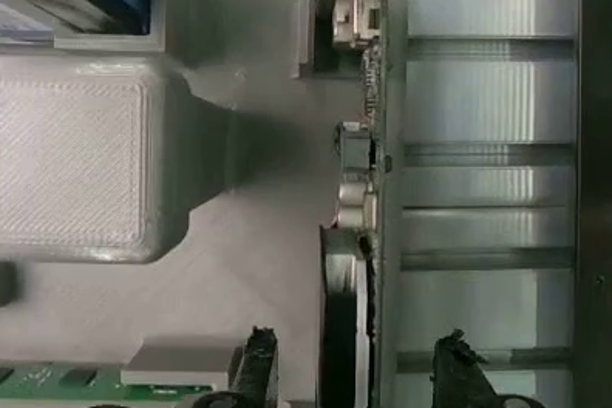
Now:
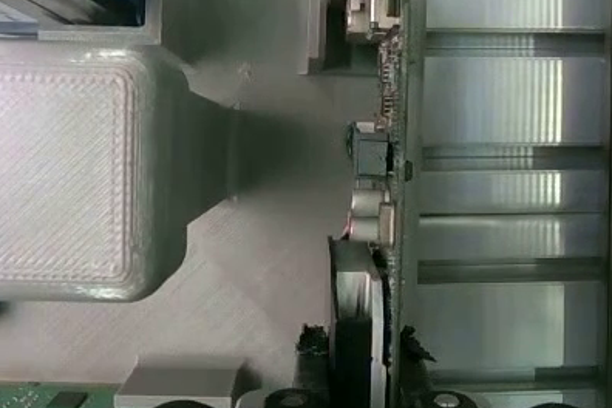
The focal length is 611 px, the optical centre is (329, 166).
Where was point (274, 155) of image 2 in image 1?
[268, 152]
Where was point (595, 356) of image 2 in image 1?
[565, 337]
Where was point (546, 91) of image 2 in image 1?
[520, 93]
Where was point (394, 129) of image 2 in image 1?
[376, 127]
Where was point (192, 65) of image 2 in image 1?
[193, 69]
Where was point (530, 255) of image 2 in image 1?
[506, 245]
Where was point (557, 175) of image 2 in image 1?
[530, 171]
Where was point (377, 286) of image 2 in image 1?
[362, 266]
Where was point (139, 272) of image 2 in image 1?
[152, 239]
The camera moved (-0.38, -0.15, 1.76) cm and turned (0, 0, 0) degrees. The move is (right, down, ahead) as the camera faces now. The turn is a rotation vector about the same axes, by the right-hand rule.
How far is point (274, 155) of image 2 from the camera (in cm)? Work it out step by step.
In image 1: (268, 152)
Lens distortion: small
With the camera's turn undone = (268, 152) rotated by (0, 0, 0) degrees = (268, 152)
Disparity in x = 268 − 274 = -6 px, too small to triangulate
Depth by eye ≈ 20.6 cm
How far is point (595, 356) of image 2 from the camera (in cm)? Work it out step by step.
In image 1: (565, 337)
Lens distortion: small
With the camera's turn undone = (565, 337) rotated by (0, 0, 0) degrees = (565, 337)
Disparity in x = 565 − 595 = -30 px
Pixels from centre = 565 − 329 = 236 px
Depth = (focal length × move right − pixels from centre × move ahead) ÷ disparity = (611 × (-0.38) − 236 × 1.76) ÷ (-30) = (-232.18 − 415.36) ÷ (-30) = -647.54 ÷ (-30) = 21.6 cm
